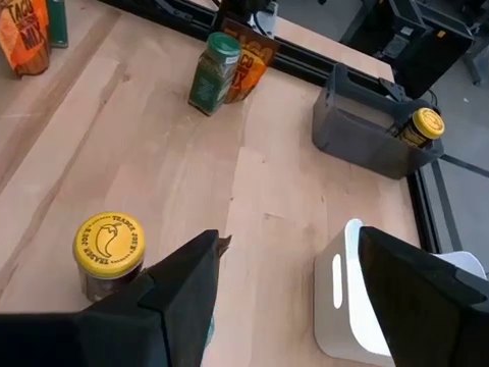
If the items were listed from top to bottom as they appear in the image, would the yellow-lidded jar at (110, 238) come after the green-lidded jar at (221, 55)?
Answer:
yes
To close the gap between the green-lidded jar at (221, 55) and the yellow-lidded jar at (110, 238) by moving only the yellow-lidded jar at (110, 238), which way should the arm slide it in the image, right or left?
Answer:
right
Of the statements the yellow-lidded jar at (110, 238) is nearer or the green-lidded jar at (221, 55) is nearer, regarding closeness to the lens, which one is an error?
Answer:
the green-lidded jar is nearer
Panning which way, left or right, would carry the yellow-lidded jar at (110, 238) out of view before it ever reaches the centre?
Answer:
right
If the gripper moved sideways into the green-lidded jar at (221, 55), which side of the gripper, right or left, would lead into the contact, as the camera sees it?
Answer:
left
